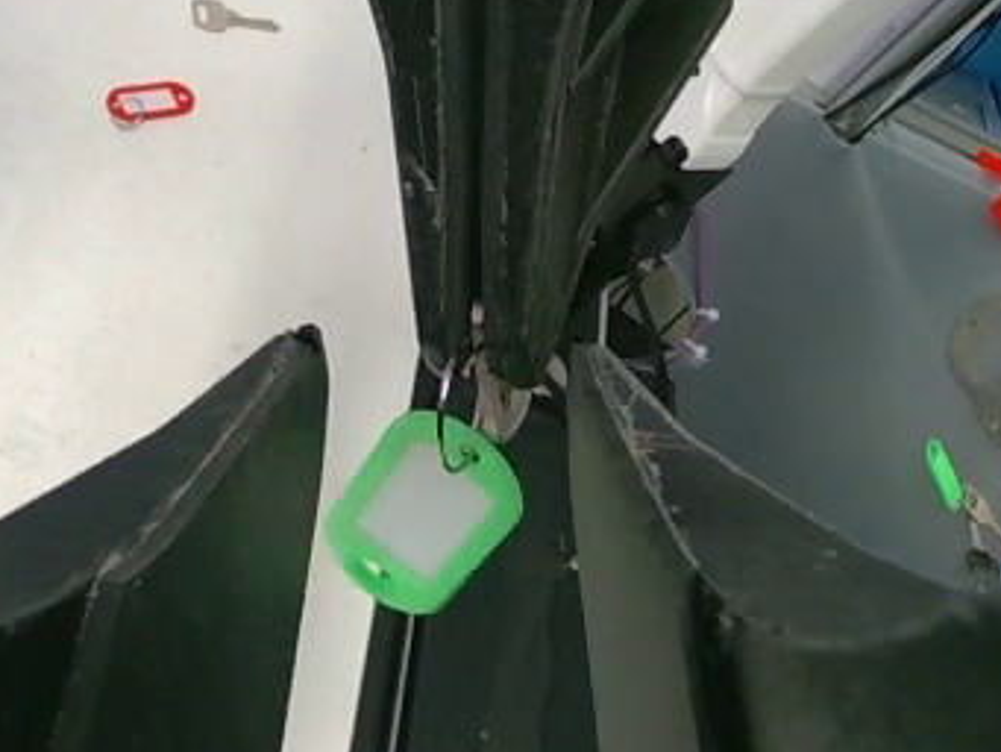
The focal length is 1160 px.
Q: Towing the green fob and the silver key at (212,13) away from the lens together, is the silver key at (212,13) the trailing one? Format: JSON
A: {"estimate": "no"}
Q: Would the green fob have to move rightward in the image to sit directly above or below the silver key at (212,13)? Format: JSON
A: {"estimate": "no"}
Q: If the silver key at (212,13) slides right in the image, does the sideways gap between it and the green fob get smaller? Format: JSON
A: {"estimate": "yes"}
